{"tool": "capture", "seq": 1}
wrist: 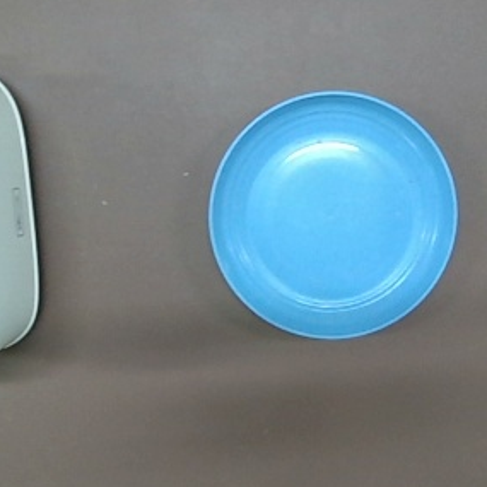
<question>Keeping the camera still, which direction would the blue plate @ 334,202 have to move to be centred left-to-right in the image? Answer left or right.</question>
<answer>left</answer>
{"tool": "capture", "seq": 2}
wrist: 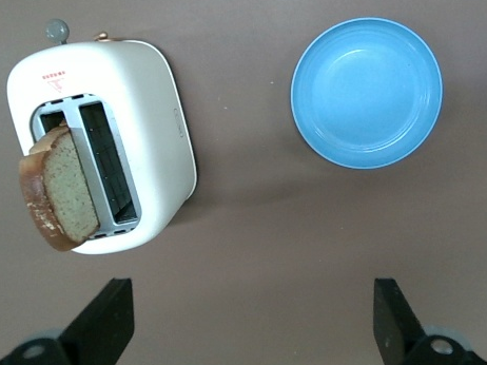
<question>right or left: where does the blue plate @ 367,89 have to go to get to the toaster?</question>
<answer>left</answer>
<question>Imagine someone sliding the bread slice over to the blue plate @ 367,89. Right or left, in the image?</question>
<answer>right</answer>
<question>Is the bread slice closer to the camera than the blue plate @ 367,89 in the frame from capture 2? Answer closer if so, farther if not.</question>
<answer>closer</answer>
